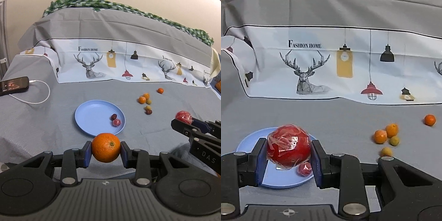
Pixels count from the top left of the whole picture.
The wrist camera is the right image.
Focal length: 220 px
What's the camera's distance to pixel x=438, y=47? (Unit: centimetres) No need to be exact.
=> 78cm
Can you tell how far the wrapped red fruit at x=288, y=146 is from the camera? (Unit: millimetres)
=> 128mm
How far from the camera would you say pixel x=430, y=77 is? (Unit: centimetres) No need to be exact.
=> 82cm
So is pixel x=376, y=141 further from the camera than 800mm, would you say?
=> no
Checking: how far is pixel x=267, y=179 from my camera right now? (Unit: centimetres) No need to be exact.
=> 43cm
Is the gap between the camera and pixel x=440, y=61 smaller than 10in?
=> no
